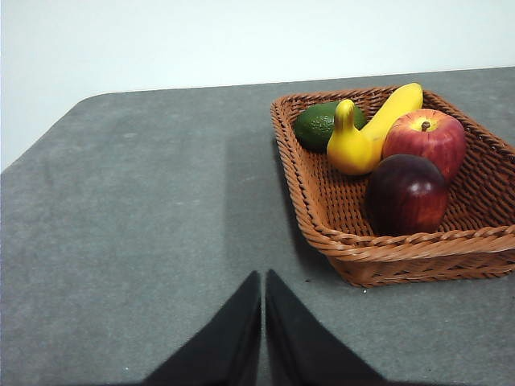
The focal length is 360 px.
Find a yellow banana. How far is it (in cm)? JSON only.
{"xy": [355, 150], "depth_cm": 32.7}
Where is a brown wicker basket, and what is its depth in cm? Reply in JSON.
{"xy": [472, 243], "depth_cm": 21.7}
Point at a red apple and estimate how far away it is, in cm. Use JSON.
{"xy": [428, 133], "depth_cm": 31.7}
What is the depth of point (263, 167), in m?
0.427
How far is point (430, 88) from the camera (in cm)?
64.2
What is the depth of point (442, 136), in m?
0.312
